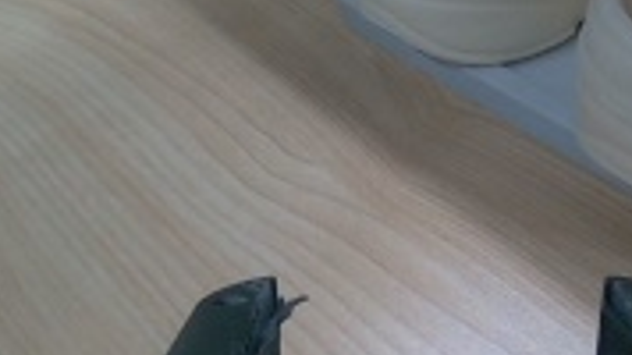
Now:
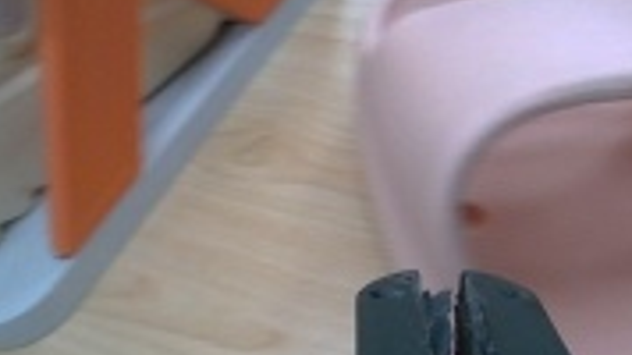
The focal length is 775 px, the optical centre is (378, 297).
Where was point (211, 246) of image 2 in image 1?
out of view
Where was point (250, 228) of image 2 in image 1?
out of view
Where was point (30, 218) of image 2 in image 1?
out of view
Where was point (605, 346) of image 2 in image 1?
out of view
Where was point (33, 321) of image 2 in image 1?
out of view
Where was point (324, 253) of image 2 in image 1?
out of view
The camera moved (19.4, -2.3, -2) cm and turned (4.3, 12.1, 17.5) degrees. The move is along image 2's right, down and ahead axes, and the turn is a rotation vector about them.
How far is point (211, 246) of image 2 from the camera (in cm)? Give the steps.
Match in image 1: out of view, so can't triangulate
Depth by eye ≈ 23.7 cm
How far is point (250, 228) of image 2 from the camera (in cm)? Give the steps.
Match in image 1: out of view, so can't triangulate
Depth by eye ≈ 23.8 cm
